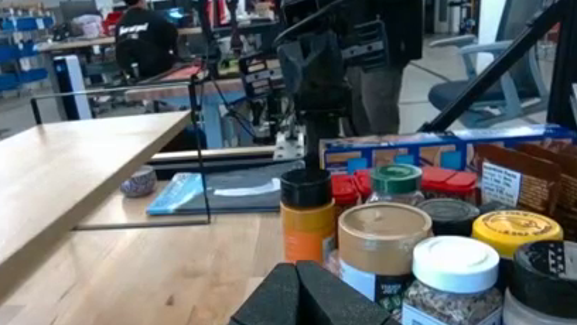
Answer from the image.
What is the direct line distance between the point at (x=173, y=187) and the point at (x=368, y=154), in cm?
30.1 cm
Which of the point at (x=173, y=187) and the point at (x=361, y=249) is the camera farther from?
the point at (x=173, y=187)
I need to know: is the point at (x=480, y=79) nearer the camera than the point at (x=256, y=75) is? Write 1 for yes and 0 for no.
0
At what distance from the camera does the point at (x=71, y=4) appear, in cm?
407.2 cm
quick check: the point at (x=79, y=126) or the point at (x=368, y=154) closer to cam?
the point at (x=79, y=126)
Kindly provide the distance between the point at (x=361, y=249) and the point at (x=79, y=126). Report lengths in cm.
37.3 cm
